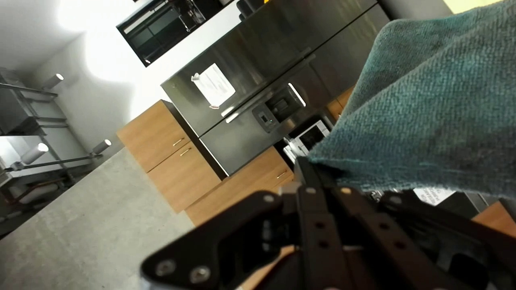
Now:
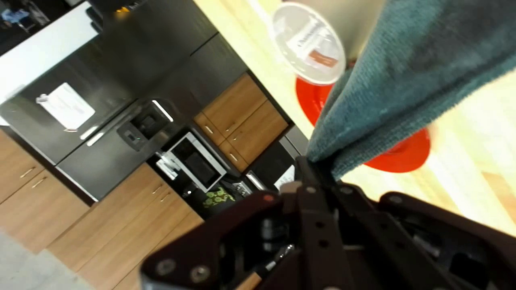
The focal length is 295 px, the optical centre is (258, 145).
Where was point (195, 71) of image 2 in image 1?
[332, 55]
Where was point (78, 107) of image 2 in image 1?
[222, 86]
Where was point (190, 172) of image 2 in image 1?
hidden
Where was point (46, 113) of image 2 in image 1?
[196, 91]
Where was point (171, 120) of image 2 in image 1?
[304, 105]
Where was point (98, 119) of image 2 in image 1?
[237, 99]
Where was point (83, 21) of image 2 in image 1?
[232, 15]
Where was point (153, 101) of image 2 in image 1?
[289, 84]
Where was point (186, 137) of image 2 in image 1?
[316, 125]
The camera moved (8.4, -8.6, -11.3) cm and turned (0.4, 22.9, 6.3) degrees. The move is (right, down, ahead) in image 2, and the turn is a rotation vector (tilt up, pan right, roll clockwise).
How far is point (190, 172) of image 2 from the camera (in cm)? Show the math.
Match in image 1: hidden, so can't triangulate
Estimated depth ~ 308.5 cm
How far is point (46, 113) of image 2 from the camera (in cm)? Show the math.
Match in image 1: (196, 91)
Lens distortion: small
Without the rotation = (196, 91) rotated by (-0.4, -22.9, -6.3) degrees = (46, 99)
Shift in y = 99 - 113 = -14 px
Pixels from centre = 99 - 145 = -46 px
Depth = (focal length * move down - pixels from centre * move ahead) / shift = (295 * (-8.6) - (-46) * (-11.3)) / (-14) = (-2537 - 519.8) / (-14) = -3056.8 / (-14) = 218.3 cm
